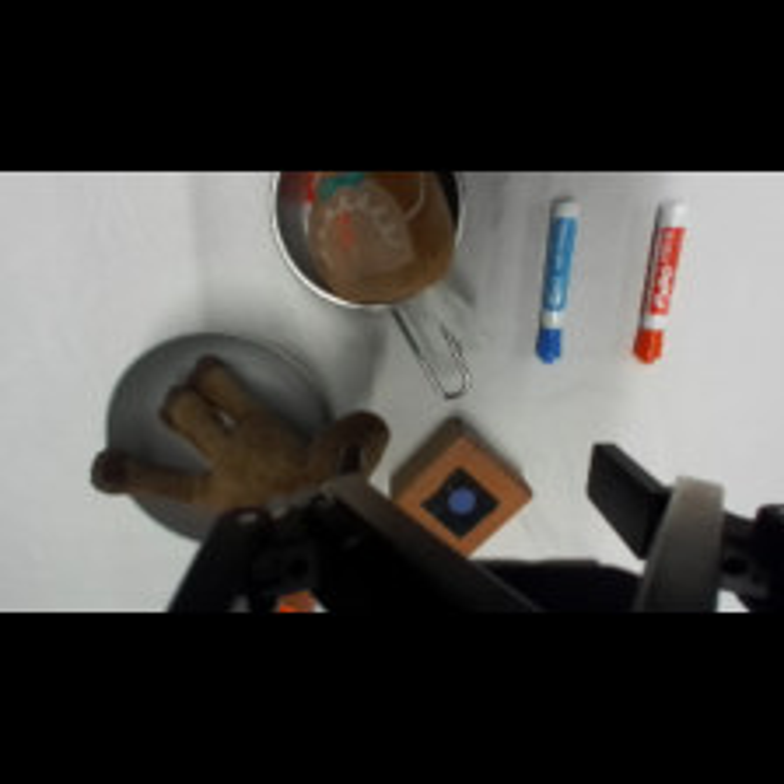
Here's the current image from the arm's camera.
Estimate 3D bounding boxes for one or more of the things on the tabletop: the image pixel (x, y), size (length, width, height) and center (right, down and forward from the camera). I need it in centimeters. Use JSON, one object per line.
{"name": "red marker", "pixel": [670, 232], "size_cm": [12.3, 2.1, 1.5], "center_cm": [21.4, -8.6, 34.4]}
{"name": "orange wooden block", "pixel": [456, 488], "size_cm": [9.3, 9.0, 3.8], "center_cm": [6.0, 8.1, 37.6]}

